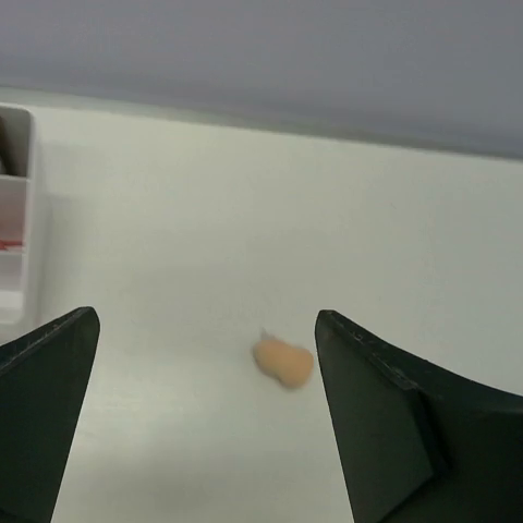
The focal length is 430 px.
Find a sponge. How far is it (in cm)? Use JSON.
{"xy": [283, 361], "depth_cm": 38.6}
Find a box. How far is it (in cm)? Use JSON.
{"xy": [31, 218], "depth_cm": 31.7}
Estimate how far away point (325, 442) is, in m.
0.397
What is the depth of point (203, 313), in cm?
42.0
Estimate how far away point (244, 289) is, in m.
0.439
